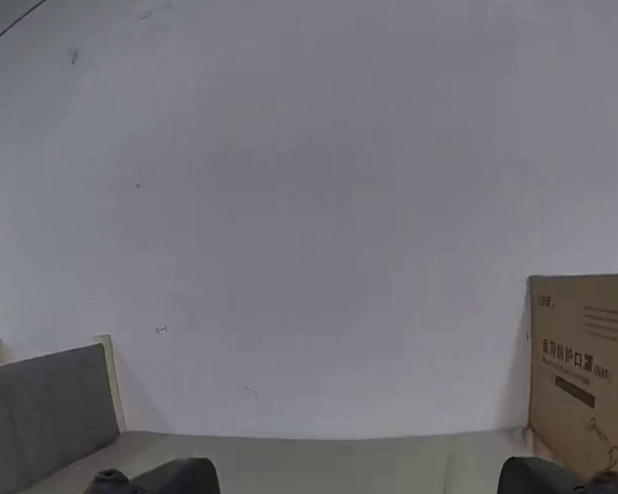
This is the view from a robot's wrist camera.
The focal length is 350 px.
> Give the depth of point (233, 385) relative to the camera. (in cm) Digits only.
111.0
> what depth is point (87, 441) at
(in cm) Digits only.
94.3
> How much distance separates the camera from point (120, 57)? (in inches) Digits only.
54.8
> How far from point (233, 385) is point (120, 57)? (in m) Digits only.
1.538
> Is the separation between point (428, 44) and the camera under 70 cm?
no
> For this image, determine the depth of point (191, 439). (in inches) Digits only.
42.3
